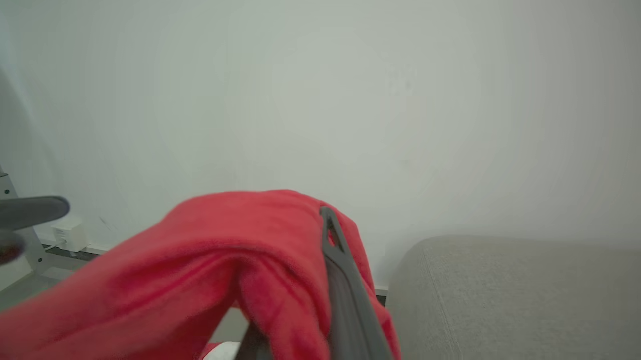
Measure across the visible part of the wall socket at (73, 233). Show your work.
Real size ≈ 9.9 cm
Endpoints: (55, 239), (84, 231)
Size in pixels = √((84 − 55)² + (239 − 231)²) = 30 px
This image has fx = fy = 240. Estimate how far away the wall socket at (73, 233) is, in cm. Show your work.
Depth = focal length × real size ÷ size in pixels = 240 × 9.9 ÷ 30 = 79.2 cm
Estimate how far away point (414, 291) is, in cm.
38.7
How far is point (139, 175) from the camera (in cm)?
67.8
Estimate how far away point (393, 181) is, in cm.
56.9
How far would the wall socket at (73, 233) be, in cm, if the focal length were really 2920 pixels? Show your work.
Depth = focal length × real size ÷ size in pixels = 2920 × 9.9 ÷ 30 = 963.6 cm
